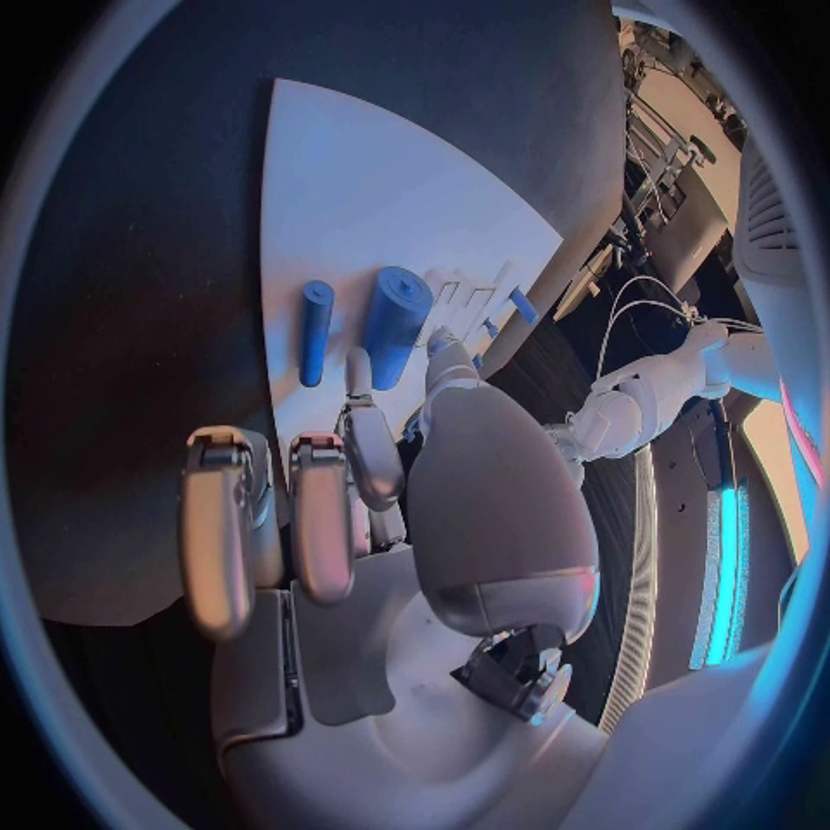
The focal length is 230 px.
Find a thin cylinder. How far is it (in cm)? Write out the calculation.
Pixel: (313, 331)
Endpoints: (314, 386), (318, 281)
Apparent size = √((318 - 314)² + (386 - 281)²) = 105 px
Real size ≈ 4.8 cm
Distance from the camera = focal length × real size / apparent size = 230 × 4.8 / 105 = 10.5 cm
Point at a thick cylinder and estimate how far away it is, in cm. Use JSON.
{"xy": [396, 324], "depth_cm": 12.1}
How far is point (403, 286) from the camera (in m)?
0.118
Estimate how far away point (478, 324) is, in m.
0.271
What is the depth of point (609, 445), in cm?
25.5
